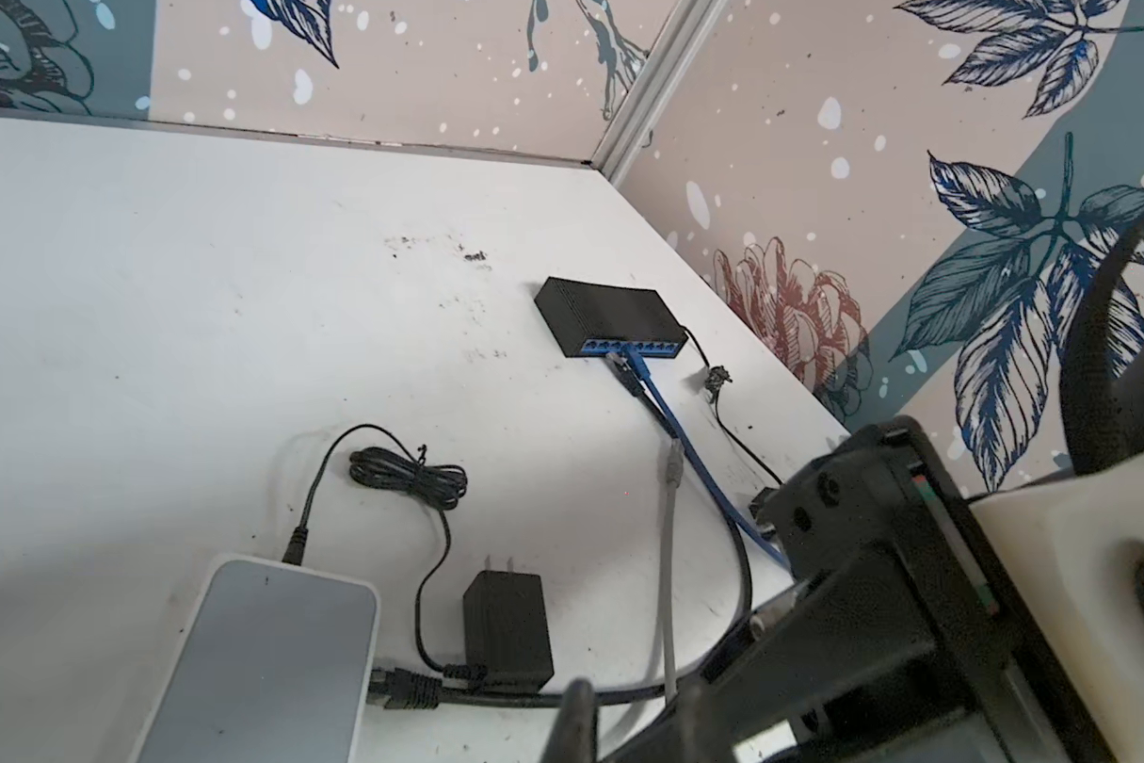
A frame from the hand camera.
Not the length, the width: how wide is the power adapter at (x=501, y=602)? Report lengths in millimetres. Answer in a sentence.
The true width of the power adapter at (x=501, y=602) is 39 mm.
